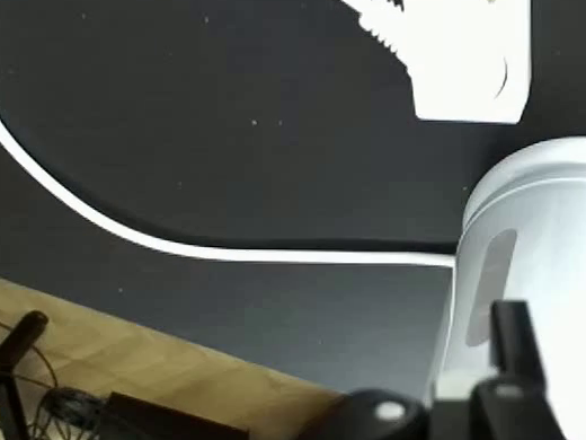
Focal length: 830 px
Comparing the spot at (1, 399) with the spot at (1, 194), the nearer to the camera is the spot at (1, 194).
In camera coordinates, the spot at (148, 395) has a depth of 83.3 in.
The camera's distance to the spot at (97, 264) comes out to 23.5 in.
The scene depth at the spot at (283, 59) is 17.3 in.
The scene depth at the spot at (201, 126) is 19.2 in.
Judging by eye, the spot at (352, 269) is 20.2 in from the camera.
